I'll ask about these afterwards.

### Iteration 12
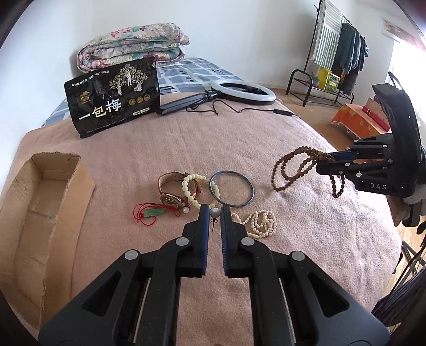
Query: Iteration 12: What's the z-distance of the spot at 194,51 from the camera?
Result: 50.1 inches
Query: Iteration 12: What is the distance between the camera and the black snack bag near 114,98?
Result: 12.4 inches

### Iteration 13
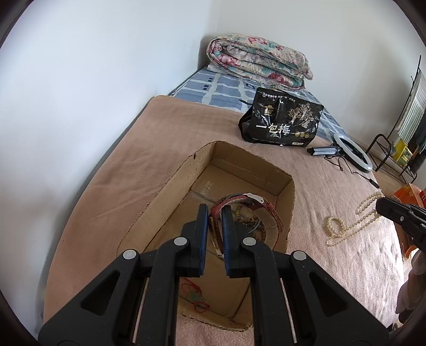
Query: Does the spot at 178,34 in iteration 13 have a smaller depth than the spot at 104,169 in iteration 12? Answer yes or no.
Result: no
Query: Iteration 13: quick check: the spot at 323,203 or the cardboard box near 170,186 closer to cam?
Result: the cardboard box near 170,186
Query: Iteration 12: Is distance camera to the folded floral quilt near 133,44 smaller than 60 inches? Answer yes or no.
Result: yes
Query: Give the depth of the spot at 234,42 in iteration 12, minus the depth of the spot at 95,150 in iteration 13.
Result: 40.4 inches
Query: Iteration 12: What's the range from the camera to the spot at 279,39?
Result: 53.6 inches
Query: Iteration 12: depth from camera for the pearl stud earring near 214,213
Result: 4.6 inches
